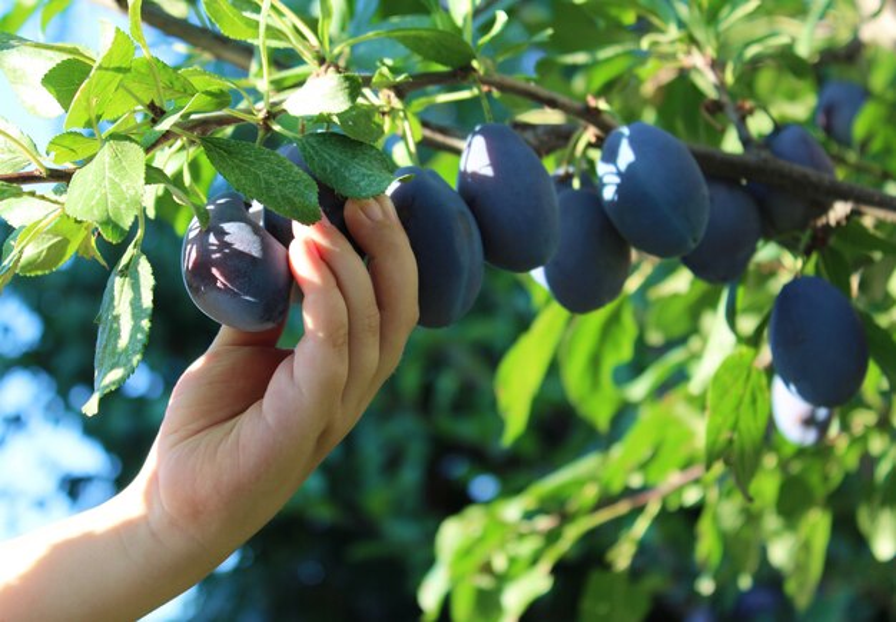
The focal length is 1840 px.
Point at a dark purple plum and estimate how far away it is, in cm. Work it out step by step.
Pixel: (440, 245)
Opposite edges: (418, 168), (457, 319)
Size in pixels = sqrt((457 - 418)^2 + (319 - 168)^2) = 156 px
Physical size: about 4.5 cm
Distance from the camera = focal length * physical size / size in pixels = 1840 * 4.5 / 156 = 53.1 cm
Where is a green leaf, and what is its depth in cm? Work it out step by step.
Pixel: (122, 325)
Opposite edges: (95, 413), (139, 250)
Size in pixels = sqrt((139 - 95)^2 + (413 - 250)^2) = 169 px
Physical size: about 4.3 cm
Distance from the camera = focal length * physical size / size in pixels = 1840 * 4.3 / 169 = 46.8 cm
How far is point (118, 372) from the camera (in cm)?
46.2
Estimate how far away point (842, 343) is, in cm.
63.1
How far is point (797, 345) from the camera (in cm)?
63.3
